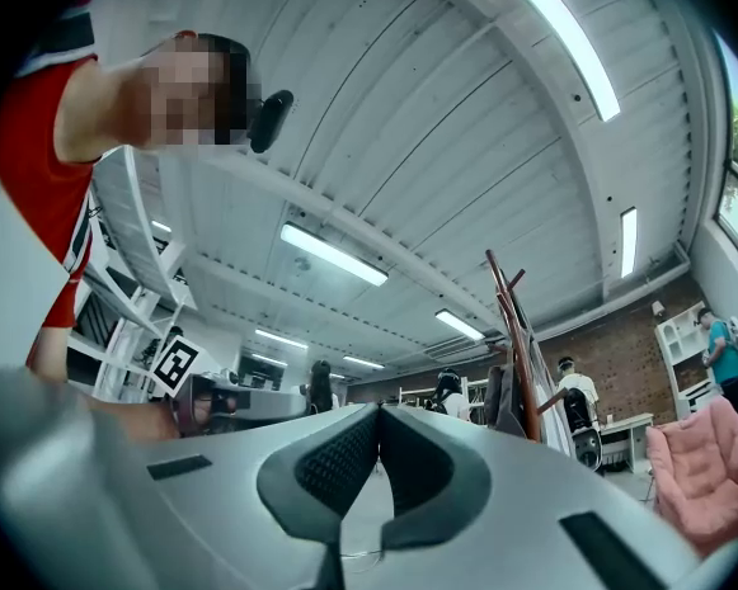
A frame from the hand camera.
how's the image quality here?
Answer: Brightly lit, strong fisheye distortion, a bit soft, with one face pixelated.
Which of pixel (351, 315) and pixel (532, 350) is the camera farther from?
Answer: pixel (351, 315)
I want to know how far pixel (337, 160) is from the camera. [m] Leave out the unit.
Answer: 1.47
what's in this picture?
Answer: A fisheye view past dark gripper jaws into a large room with a white ribbed ceiling and strip lights, with a person in red at the left, a wooden rack, a pink chair and several people in the background.
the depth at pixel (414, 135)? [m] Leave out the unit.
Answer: 1.22
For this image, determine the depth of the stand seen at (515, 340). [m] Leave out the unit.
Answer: 0.44
